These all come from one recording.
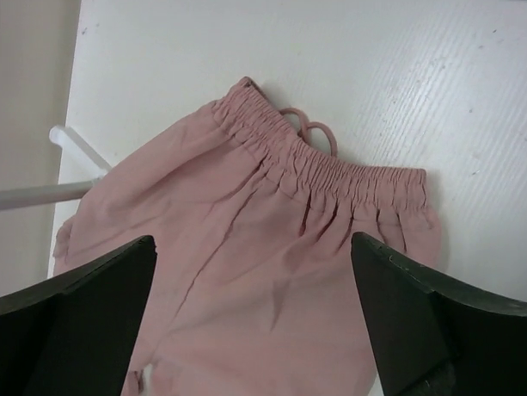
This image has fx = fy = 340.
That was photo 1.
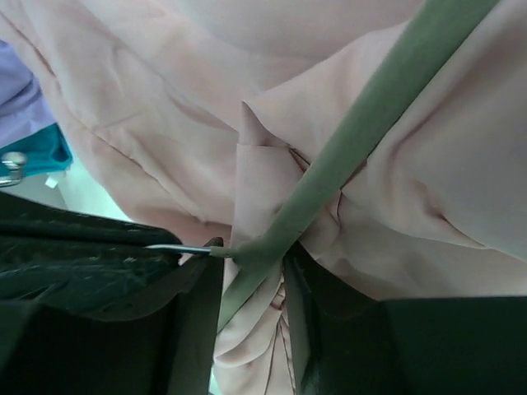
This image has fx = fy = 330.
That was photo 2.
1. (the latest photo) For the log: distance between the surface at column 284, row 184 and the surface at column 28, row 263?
8.4 cm
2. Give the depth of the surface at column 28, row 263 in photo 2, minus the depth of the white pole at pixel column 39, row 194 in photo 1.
-32.4 cm
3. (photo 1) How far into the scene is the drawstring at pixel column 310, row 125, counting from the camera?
31.6 cm
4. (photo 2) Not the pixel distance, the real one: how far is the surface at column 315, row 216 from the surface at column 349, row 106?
3.9 cm
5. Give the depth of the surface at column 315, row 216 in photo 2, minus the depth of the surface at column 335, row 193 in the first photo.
-18.5 cm
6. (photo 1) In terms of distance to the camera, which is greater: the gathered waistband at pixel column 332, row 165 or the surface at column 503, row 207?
The gathered waistband at pixel column 332, row 165
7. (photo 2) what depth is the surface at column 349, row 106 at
9.5 cm
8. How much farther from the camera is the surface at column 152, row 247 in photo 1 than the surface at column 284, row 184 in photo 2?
2.4 cm
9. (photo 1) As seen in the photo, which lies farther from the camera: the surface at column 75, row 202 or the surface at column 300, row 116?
The surface at column 75, row 202
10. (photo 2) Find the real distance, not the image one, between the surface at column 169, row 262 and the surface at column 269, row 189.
4.4 cm
